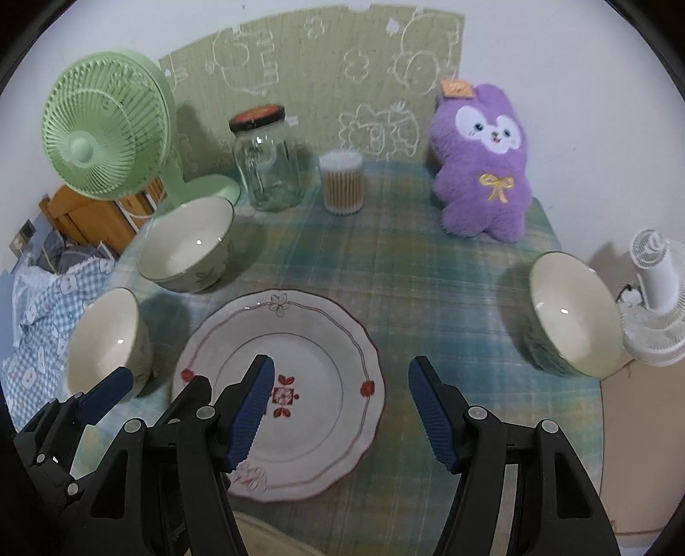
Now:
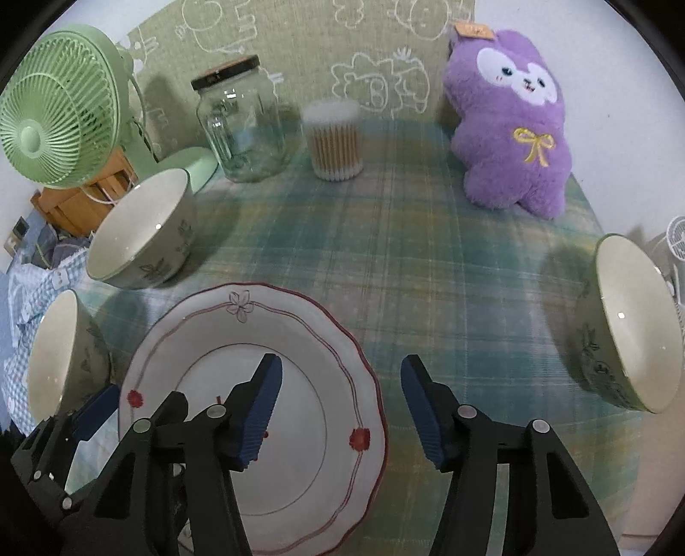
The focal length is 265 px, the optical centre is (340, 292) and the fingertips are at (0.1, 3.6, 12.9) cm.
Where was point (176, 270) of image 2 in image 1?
[216, 280]
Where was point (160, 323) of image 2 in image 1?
[211, 318]
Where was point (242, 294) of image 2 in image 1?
[281, 296]
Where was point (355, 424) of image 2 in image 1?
[364, 378]
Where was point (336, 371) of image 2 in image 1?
[351, 347]
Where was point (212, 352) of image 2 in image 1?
[253, 340]
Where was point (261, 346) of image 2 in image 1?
[292, 334]
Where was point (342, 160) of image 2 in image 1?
[348, 199]
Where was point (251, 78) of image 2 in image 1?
[279, 128]
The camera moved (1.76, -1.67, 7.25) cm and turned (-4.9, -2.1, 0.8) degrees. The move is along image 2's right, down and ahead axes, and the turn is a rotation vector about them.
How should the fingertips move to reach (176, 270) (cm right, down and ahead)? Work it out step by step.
In image 1: (216, 280)
Lens distortion: too large to triangulate
Depth ≈ 19.6 cm
Right of the camera ≈ -14.2 cm
Down from the camera ≈ -1.9 cm
Offset = (right, down, depth) - fingertips = (-14.2, -1.9, 19.6) - (0.1, 3.6, 12.9) = (-14.3, -5.5, 6.7) cm
Between the fingers? no
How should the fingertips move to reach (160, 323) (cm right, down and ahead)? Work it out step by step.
In image 1: (211, 318)
Lens distortion: too large to triangulate
Depth ≈ 15.2 cm
Right of the camera ≈ -12.6 cm
Down from the camera ≈ 2.2 cm
Offset = (right, down, depth) - fingertips = (-12.6, 2.2, 15.2) - (0.1, 3.6, 12.9) = (-12.7, -1.4, 2.3) cm
Between the fingers? no
